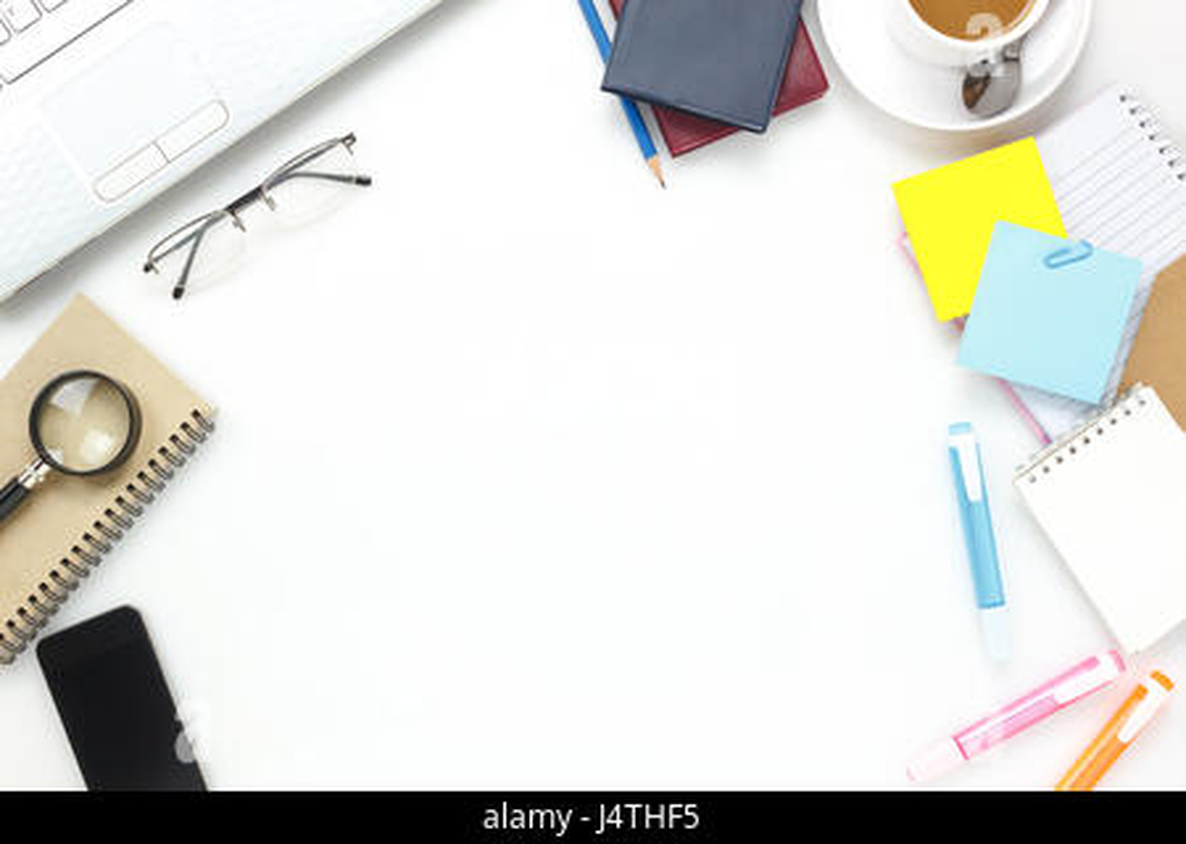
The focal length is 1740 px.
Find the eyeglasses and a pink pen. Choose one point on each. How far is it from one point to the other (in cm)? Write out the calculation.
Eyeglasses: pixel (278, 193), depth: about 92.9 cm
Pink pen: pixel (1018, 716), depth: about 91.3 cm
Difference in the image plane: about 48.0 cm
Depth difference = 92.9 - 91.3 = 1.6 cm
Total distance = sqrt(difference in the image plane^2 + depth difference^2) = sqrt(48.0^2 + 1.6^2) = 48.0 cm
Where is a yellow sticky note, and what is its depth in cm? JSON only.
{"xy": [973, 217], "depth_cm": 90.8}
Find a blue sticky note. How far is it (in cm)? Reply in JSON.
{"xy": [1050, 312], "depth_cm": 90.0}
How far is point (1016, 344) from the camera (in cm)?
90.1
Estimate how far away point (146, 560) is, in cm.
94.6
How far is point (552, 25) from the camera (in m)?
0.927
